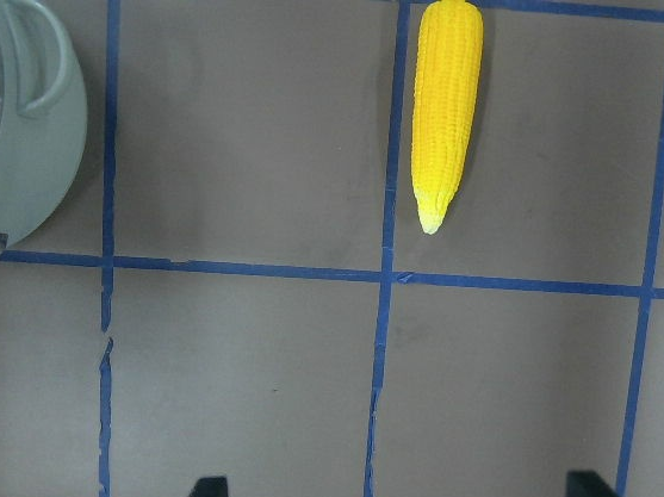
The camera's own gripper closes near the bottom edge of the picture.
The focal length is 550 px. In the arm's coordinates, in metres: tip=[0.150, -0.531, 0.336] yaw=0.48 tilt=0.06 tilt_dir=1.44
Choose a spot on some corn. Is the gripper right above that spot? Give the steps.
Corn: at (446, 107)
Going straight down, the gripper lands at: (357, 332)
Gap right in the picture ~ 0.073 m
Gap up in the picture ~ 0.182 m
Picture right, in the arm's axes = (cos(yaw), sin(yaw)) = (cos(0.48), sin(0.48)) = (0.887, 0.462)
Picture up, in the arm's axes = (-sin(yaw), cos(yaw)) = (-0.462, 0.887)
Move = gap right * picture right + gap up * picture up = 0.073 * (0.887, 0.462) + 0.182 * (-0.462, 0.887) = (-0.019, 0.195) m
New position = tip + move = (0.150, -0.531) + (-0.019, 0.195) = (0.131, -0.336) m
Length of the move = sqrt((-0.019)**2 + 0.195**2) = 0.196 m
Lined up (within 0.02 m)? 0.196 >= 0.02, so no
